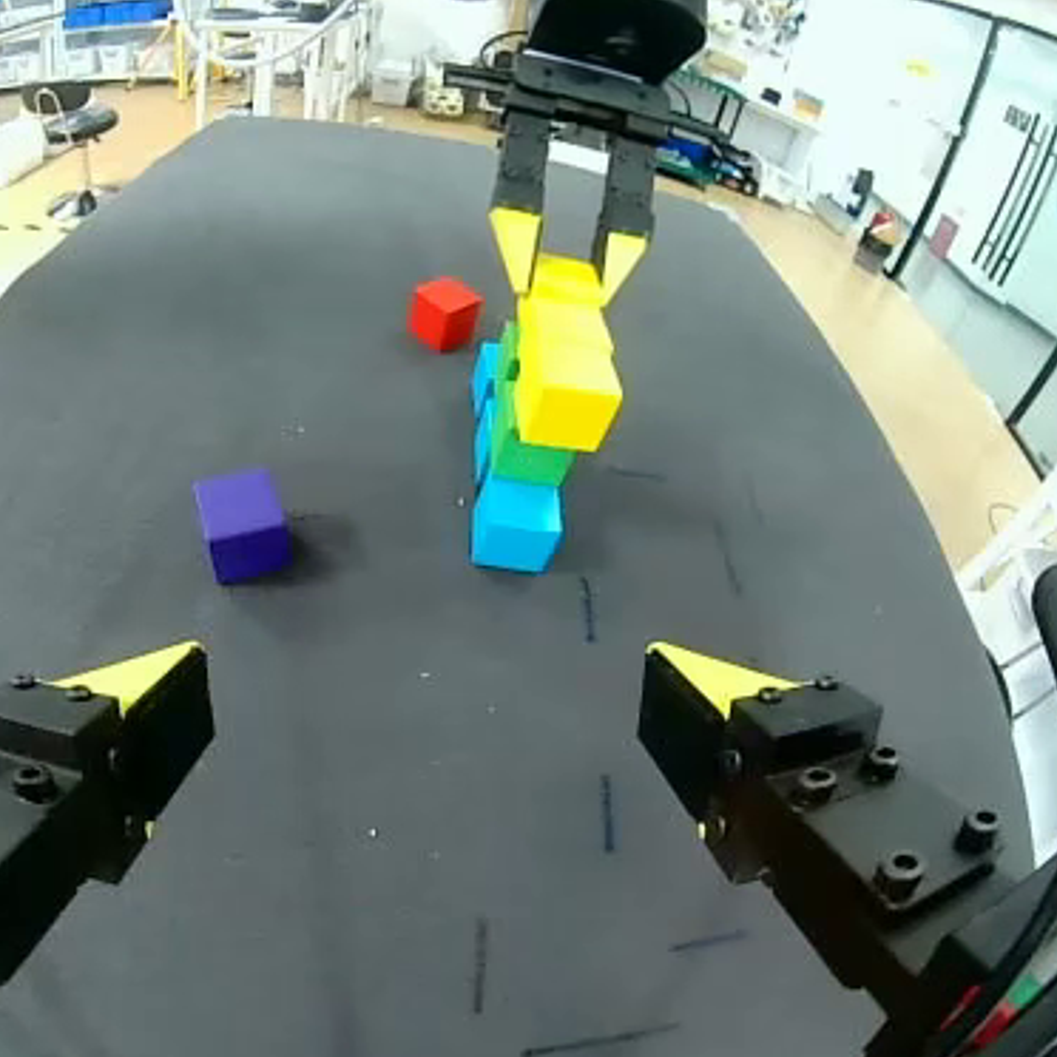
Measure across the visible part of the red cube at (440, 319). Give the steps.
Actual size ≈ 4.4 cm
Endpoints: (432, 349), (452, 280)
Size in pixels = sqrt((452 - 432)^2 + (349 - 280)^2) = 72 px
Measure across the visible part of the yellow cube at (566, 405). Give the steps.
Actual size ≈ 4.0 cm
Endpoints: (561, 448), (574, 341)
Size in pixels = sqrt((574 - 561)^2 + (448 - 341)^2) = 108 px
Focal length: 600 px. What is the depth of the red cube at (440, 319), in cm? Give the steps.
Depth = focal length * actual size / size in pixels = 600 * 4.4 / 72 = 36.7 cm
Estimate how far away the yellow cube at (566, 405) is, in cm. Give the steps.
Depth = focal length * actual size / size in pixels = 600 * 4.0 / 108 = 22.2 cm
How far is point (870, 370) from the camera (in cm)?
221.4
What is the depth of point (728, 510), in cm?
30.2
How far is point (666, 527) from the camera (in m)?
0.29
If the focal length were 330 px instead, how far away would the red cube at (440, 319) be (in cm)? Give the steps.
Depth = focal length * actual size / size in pixels = 330 * 4.4 / 72 = 20.2 cm
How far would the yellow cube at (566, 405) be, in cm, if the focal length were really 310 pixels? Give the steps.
Depth = focal length * actual size / size in pixels = 310 * 4.0 / 108 = 11.5 cm
